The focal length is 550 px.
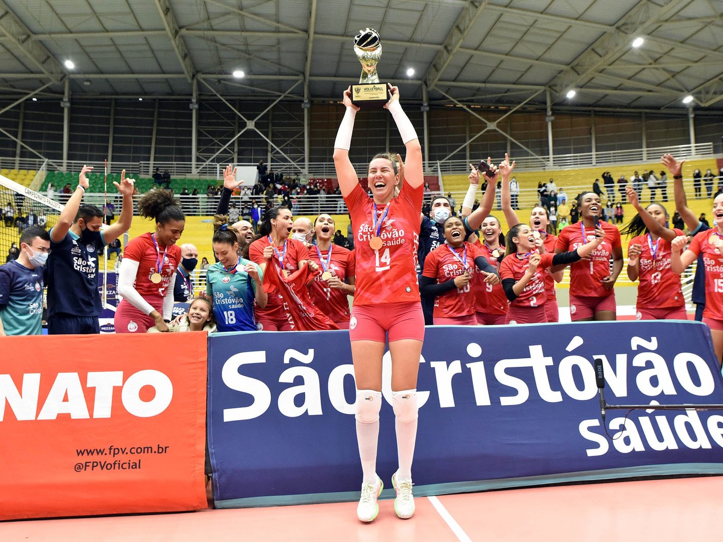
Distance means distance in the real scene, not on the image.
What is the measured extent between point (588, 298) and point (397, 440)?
10.3 ft

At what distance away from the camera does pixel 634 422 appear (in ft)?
12.8

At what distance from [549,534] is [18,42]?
26.1m

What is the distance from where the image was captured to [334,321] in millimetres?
5317

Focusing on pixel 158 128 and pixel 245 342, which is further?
pixel 158 128

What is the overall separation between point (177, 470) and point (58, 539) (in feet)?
2.27

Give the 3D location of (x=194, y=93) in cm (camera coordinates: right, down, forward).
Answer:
(-826, -883, 2742)

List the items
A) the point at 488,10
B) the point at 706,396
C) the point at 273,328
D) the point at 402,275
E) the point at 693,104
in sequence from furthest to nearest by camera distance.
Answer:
the point at 693,104
the point at 488,10
the point at 273,328
the point at 706,396
the point at 402,275

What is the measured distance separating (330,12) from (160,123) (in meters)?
13.4

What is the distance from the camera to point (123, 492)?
3.38 m

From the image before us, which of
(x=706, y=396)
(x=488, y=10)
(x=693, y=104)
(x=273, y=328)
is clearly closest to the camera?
(x=706, y=396)

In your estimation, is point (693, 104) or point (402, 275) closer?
point (402, 275)

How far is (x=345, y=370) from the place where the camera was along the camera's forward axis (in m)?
3.86

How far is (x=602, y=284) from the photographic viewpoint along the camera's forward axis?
18.0 feet

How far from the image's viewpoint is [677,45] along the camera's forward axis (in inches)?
842

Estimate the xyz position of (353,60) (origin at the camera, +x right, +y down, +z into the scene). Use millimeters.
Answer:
(-362, -9642, 25080)

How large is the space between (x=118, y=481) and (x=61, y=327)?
5.81 ft

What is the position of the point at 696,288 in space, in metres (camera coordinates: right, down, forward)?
(3.34, 0.17, 5.38)

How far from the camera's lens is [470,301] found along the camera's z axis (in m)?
5.24

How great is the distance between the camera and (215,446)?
3.57 metres

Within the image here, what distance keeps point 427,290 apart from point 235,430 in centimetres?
240

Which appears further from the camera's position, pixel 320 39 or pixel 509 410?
pixel 320 39

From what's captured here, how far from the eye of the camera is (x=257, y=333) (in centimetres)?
386
